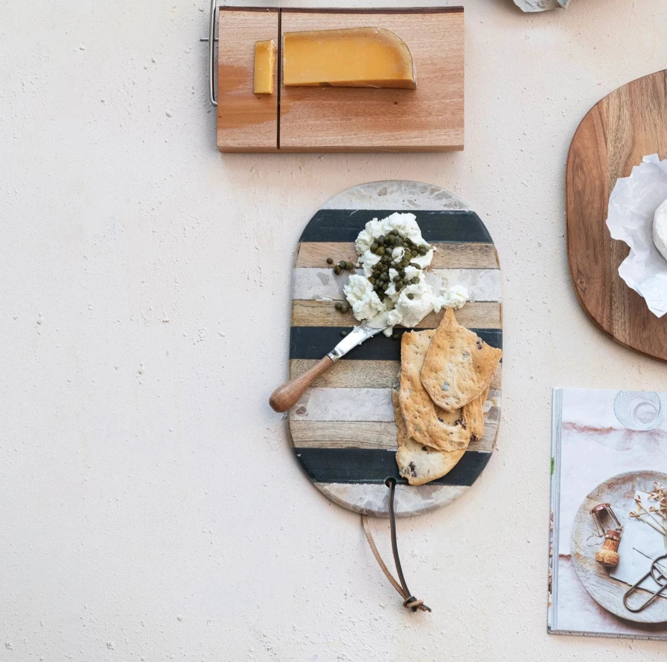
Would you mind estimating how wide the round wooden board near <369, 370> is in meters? About 0.202 m across.
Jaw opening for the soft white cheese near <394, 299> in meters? My estimate is 0.107 m.
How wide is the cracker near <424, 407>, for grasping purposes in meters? Somewhere near 0.075 m.
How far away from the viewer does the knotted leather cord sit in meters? The depth is 1.002 m.
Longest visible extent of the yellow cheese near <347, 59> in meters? That's around 0.122 m.
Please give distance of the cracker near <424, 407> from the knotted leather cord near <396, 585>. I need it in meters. I'd say 0.170 m.
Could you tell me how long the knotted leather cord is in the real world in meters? Approximately 0.126 m.
